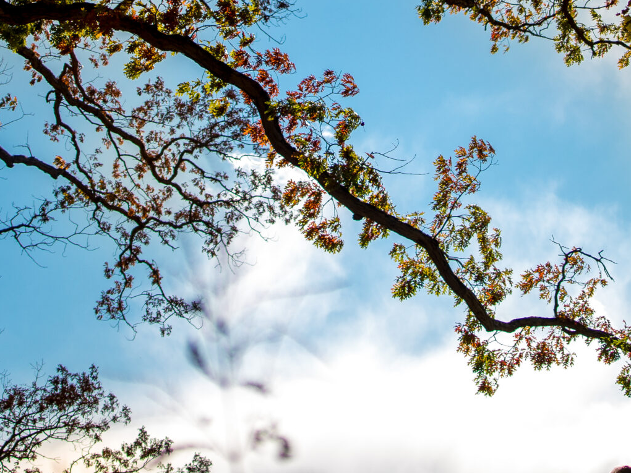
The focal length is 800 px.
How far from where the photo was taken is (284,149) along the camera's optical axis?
10314 mm

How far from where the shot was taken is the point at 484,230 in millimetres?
10629

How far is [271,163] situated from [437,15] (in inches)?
121

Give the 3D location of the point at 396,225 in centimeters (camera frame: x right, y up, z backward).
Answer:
(102, 12, -983)

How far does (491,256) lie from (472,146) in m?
1.54

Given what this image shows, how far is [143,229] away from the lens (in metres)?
13.0

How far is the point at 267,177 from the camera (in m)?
11.7

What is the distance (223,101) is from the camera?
467 inches

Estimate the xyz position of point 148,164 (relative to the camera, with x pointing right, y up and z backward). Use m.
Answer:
(-2.60, 1.10, -13.04)

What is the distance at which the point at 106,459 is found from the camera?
11559 mm

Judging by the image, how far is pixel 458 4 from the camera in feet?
33.7

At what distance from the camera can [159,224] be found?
13.0m

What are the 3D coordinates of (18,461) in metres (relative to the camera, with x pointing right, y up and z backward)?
(-4.19, -3.22, -11.53)

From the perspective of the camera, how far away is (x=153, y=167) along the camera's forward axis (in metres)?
13.0

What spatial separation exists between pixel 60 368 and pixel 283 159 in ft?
15.6
